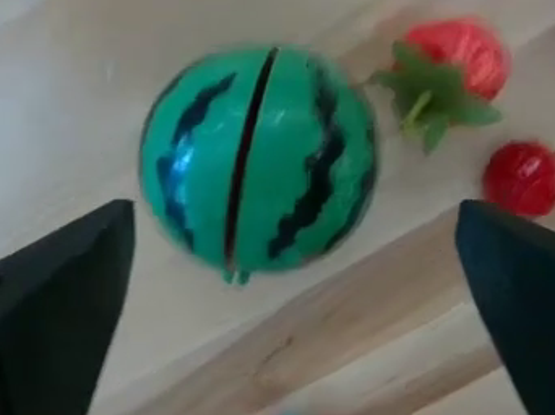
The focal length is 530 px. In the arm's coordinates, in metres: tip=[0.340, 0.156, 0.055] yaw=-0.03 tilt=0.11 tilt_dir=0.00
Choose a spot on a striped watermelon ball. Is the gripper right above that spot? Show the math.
Striped watermelon ball: at (258, 138)
Where the gripper would land: (300, 205)
Offset right in the picture ≈ -0.008 m
Offset up in the picture ≈ 0.015 m
Picture right, in the arm's axes = (cos(yaw), sin(yaw)) = (cos(-0.03), sin(-0.03)) = (1.000, -0.030)
Picture up, in the arm's axes = (-sin(yaw), cos(yaw)) = (0.030, 1.000)
Move = offset right × picture right + offset up × picture up = -0.008 × (1.000, -0.030) + 0.015 × (0.030, 1.000) = (-0.008, 0.015) m
Target = tip + move = (0.340, 0.156) + (-0.008, 0.015) = (0.332, 0.171) m
Distance to move = √((-0.008)² + 0.015²) = 0.017 m
Lined up (within 0.02 m)? 0.017 < 0.02, so yes
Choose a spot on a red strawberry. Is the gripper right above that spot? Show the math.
Red strawberry: at (524, 171)
Where the gripper would land: (300, 205)
Offset right in the picture ≈ 0.082 m
Offset up in the picture ≈ -0.015 m, ignoring height (the point only appears above the landing spot because of the viewpoint)
Picture right, in the arm's axes = (cos(yaw), sin(yaw)) = (cos(-0.03), sin(-0.03)) = (1.000, -0.030)
Picture up, in the arm's axes = (-sin(yaw), cos(yaw)) = (0.030, 1.000)
Move = offset right × picture right + offset up × picture up = 0.082 × (1.000, -0.030) + (-0.015) × (0.030, 1.000) = (0.082, -0.017) m
Target = tip + move = (0.340, 0.156) + (0.082, -0.017) = (0.422, 0.139) m
Distance to move = √(0.082² + (-0.017)²) = 0.084 m
Lined up (within 0.02 m)? 0.084 ≥ 0.02, so no
